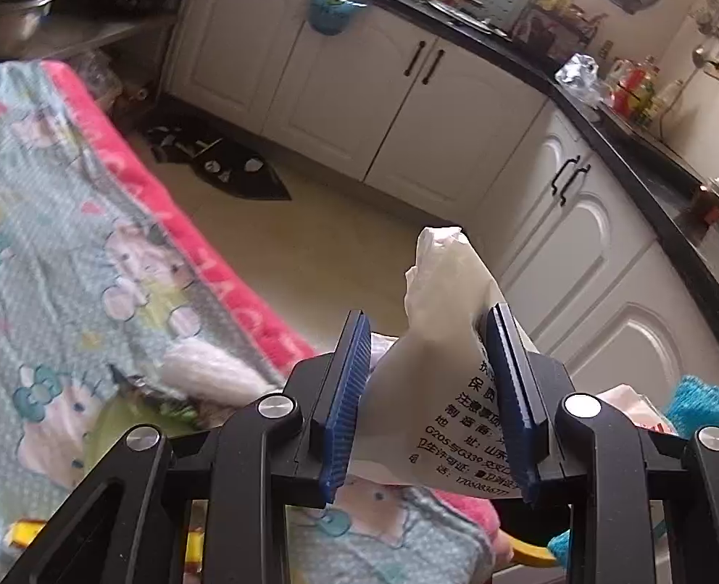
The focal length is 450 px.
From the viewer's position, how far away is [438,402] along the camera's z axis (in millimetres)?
103

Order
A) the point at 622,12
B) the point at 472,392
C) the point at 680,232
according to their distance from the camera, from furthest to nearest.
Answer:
1. the point at 622,12
2. the point at 680,232
3. the point at 472,392

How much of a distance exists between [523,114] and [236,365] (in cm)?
135.1

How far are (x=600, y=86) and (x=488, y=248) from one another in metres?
0.681

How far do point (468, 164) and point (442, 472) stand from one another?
147.8cm

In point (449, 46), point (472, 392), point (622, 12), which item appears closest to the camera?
point (472, 392)

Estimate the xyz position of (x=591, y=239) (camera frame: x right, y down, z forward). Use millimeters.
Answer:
(479, -98, 832)

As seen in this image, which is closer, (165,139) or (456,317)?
(456,317)

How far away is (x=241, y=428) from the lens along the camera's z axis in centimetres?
7.6

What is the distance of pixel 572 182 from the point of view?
0.977 meters

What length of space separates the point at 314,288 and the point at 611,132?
3.004 feet

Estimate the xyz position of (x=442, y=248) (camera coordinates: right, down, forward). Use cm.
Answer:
(2.2, -1.1, 11.6)

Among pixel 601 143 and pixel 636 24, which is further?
pixel 636 24

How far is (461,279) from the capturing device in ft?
0.359

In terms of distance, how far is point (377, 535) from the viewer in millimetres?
291

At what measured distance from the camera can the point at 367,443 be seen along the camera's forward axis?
113mm

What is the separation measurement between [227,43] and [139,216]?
120.5 cm

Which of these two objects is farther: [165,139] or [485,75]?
[165,139]

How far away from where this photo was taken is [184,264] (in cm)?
37.8

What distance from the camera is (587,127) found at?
0.922 metres

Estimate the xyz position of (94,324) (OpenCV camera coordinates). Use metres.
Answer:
(-0.206, 0.033, 0.303)

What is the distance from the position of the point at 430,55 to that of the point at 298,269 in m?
0.772

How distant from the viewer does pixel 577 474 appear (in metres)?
0.064
